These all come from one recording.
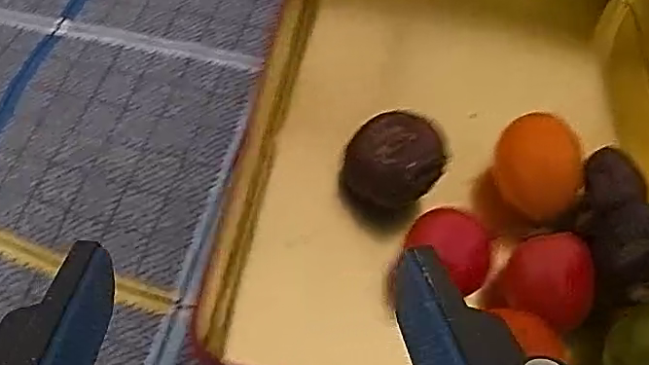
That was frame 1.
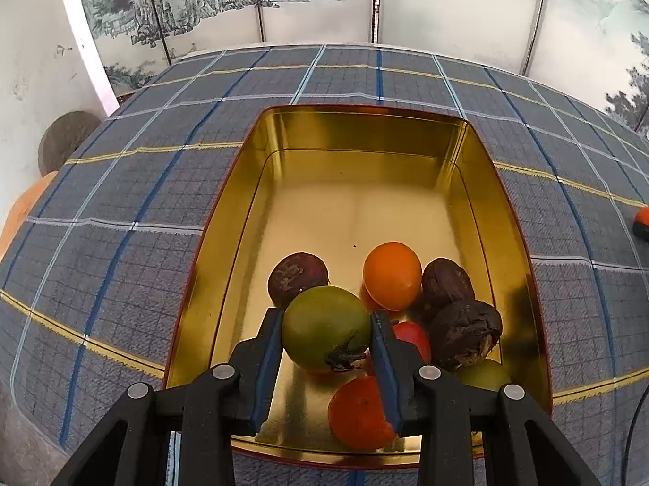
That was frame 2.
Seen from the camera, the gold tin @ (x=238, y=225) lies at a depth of 196 millimeters.
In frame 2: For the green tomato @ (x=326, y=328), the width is 35 millimeters.
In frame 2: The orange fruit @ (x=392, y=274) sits 152 millimeters from the camera.
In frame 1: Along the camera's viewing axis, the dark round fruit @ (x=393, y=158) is 196 millimeters out.
